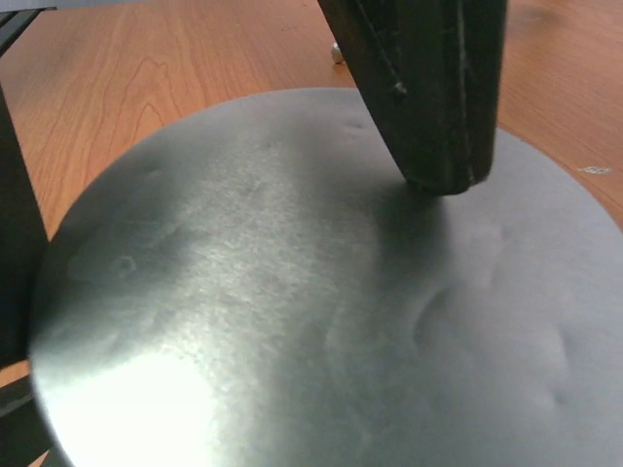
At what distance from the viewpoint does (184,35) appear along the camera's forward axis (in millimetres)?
333

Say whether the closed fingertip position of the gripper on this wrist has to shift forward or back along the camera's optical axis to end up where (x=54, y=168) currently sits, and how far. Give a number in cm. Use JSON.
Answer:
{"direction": "forward", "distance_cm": 9.4}

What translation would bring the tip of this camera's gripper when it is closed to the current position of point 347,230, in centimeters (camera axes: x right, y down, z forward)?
(0.5, -3.4, -2.5)

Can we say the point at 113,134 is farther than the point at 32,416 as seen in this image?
Yes

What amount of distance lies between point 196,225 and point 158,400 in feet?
0.102

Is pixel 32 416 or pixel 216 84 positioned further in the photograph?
pixel 216 84

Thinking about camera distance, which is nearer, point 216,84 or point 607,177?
point 607,177

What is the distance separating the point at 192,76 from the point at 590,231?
0.861ft

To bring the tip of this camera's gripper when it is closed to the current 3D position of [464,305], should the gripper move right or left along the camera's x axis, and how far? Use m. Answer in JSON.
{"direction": "right", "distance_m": 0.023}

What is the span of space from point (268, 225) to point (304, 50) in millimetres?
267

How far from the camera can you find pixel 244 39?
31.9cm

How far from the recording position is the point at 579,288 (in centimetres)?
6.2

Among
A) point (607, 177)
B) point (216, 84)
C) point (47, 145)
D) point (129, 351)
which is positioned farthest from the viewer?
point (216, 84)

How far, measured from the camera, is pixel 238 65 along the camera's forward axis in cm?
27.8

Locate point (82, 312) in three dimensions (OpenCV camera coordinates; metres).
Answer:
(-0.035, 0.012, 0.058)

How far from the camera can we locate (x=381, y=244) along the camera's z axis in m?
0.068

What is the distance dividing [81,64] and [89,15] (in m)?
0.153

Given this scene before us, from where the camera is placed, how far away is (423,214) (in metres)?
0.073

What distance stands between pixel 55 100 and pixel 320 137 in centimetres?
24.2

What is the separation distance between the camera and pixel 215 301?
0.198 feet

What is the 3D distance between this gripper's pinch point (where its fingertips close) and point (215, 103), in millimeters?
189

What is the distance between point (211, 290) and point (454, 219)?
46 mm

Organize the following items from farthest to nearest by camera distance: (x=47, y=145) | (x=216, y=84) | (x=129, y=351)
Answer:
(x=216, y=84)
(x=47, y=145)
(x=129, y=351)

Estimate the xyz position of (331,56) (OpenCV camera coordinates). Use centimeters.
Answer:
(1.4, -13.1, 28.3)

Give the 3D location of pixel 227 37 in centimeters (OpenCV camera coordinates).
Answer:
(-7.3, -16.7, 32.4)

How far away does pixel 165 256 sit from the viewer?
6.6 cm

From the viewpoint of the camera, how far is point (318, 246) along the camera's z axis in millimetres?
68
